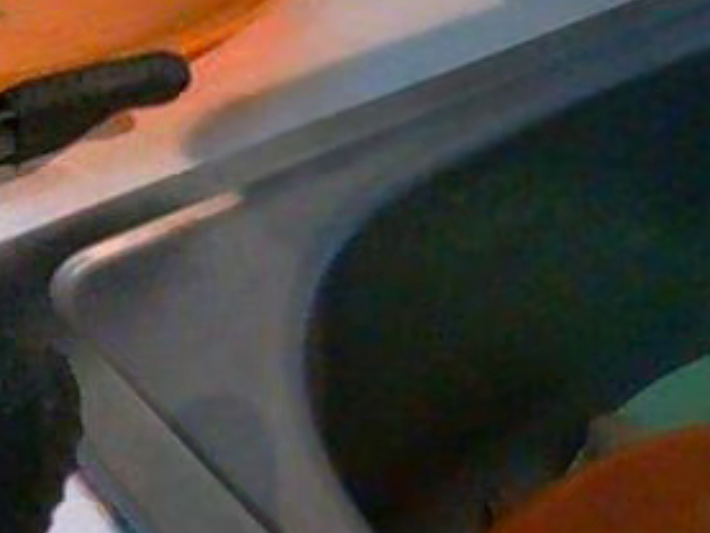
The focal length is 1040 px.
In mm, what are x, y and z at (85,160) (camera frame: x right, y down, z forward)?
(-80, -31, 301)

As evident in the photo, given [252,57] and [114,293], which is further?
[252,57]

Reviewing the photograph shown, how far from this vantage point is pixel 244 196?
11.20 inches

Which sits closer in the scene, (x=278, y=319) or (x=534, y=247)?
(x=278, y=319)

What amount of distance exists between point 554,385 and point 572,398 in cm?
1.5

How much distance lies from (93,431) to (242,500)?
37 mm

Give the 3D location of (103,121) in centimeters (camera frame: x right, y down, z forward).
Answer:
(-7.4, -4.1, 29.6)

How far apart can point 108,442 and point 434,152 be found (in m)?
0.141

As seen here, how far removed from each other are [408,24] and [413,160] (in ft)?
0.297

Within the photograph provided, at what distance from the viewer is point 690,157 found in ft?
1.248

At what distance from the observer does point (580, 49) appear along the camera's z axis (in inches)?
14.20

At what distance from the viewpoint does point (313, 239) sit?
273 millimetres

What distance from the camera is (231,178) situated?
0.291 m

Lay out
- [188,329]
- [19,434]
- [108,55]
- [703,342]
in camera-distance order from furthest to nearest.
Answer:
[703,342] > [108,55] > [188,329] > [19,434]

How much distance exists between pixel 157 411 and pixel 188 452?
1.5cm

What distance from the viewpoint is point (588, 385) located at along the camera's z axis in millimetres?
403

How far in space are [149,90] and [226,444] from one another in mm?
129

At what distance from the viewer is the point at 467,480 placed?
371 millimetres

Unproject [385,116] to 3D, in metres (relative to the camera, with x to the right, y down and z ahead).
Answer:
(0.008, -0.046, 0.319)

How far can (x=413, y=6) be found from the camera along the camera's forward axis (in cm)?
39.0

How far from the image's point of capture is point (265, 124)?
31.9 cm

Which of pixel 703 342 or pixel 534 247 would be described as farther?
pixel 703 342

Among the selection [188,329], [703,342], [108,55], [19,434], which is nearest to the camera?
[19,434]
